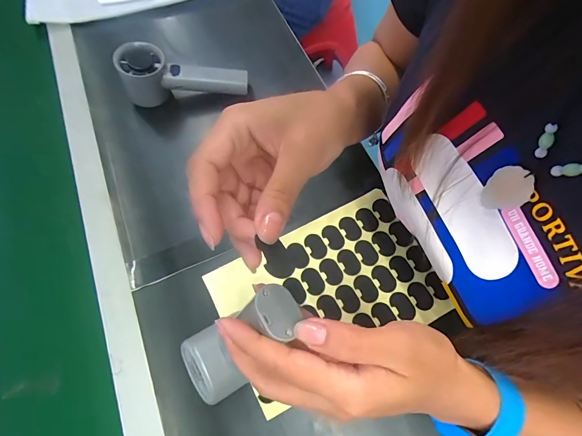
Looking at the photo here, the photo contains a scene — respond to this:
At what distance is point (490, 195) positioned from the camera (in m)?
0.205

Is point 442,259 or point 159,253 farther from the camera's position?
point 159,253

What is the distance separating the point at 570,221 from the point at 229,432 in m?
0.309

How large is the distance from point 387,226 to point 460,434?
0.204 m

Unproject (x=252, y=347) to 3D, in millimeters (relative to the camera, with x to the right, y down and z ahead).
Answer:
(-21, 70, 181)

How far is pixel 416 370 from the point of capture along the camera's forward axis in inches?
6.91

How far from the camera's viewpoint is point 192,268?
0.363 metres

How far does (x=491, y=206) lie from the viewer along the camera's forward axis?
206mm

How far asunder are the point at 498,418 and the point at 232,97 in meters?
0.429

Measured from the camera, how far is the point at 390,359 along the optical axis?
6.83 inches

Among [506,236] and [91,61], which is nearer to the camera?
[506,236]

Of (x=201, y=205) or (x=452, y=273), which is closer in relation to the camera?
(x=201, y=205)

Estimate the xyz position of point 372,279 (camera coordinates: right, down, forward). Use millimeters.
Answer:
(85, 65, 352)

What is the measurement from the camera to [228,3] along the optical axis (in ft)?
1.650

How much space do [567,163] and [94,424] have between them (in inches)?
32.96

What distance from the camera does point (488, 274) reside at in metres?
0.210

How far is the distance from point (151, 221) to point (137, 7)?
0.359 meters

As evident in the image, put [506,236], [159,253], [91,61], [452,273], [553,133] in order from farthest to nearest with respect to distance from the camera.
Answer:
1. [91,61]
2. [159,253]
3. [452,273]
4. [506,236]
5. [553,133]

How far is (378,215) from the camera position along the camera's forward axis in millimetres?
380

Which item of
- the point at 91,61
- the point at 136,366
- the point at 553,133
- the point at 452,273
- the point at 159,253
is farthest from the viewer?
the point at 91,61

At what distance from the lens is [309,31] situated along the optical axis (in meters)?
0.852

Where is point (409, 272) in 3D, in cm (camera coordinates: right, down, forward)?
(12.4, 5.7, 35.4)
